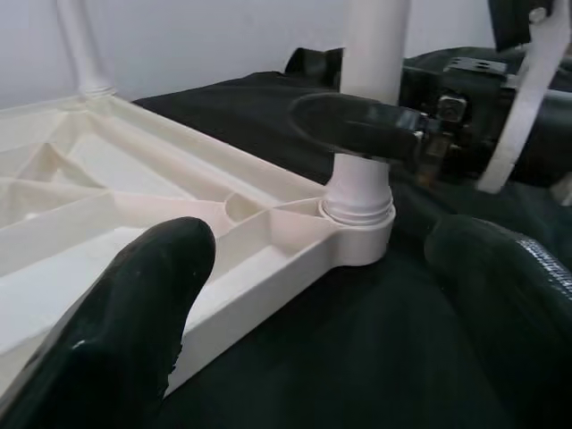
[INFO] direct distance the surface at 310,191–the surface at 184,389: 14 cm
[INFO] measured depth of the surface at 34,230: 22 cm
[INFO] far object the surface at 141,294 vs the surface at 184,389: the surface at 184,389
